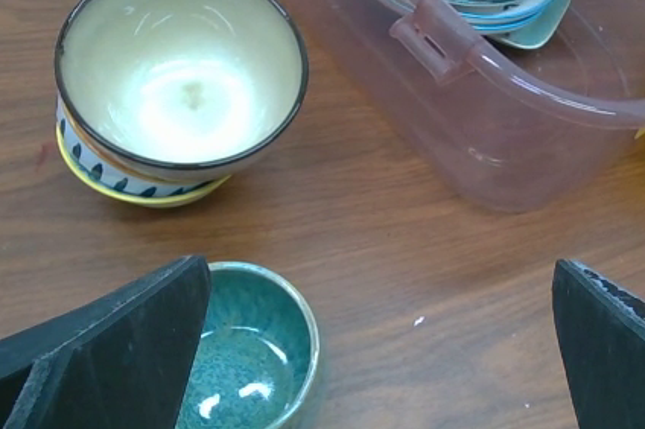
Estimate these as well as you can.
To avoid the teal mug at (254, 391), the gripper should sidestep right.
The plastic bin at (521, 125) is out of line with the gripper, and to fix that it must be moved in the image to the left.
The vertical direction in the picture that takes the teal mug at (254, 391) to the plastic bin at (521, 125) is up.
